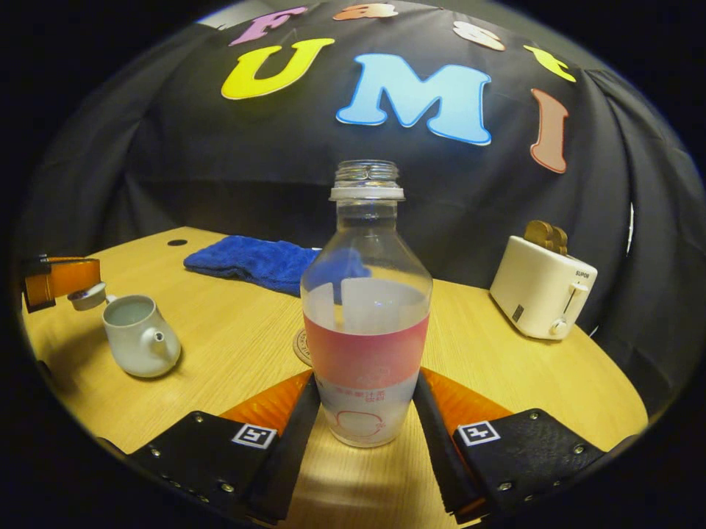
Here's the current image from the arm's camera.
Which one is closer to the lens, the surface at x=271, y=308 or the surface at x=356, y=355, in this image?
Looks like the surface at x=356, y=355.

Depth reading at the surface at x=417, y=120?
That's 41.2 centimetres.

How far is the surface at x=488, y=247 from where the picture was taken?
Somewhere near 48.6 centimetres.

What distance separates the surface at x=223, y=224 from the surface at x=377, y=156?
Just about 47.8 centimetres.

How much is the distance from the surface at x=539, y=288 to the surface at x=271, y=308?
I get 41.0 centimetres.

What's the camera's distance to the surface at x=223, y=224?
The camera is 60.7 centimetres from the surface at x=223, y=224.

